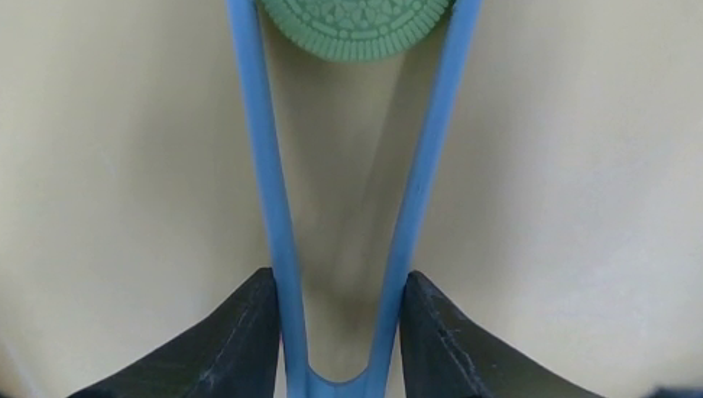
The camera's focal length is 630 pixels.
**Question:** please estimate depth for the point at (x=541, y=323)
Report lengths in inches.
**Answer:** 6.1 inches

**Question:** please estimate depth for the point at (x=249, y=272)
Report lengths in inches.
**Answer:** 6.0 inches

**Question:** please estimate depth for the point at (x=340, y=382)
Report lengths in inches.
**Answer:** 6.1 inches

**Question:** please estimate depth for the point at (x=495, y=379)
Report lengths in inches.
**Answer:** 3.2 inches

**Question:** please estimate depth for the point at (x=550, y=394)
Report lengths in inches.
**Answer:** 3.0 inches

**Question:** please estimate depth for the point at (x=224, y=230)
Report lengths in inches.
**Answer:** 5.9 inches

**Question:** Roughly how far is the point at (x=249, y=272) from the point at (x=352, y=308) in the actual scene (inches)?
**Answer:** 1.0 inches

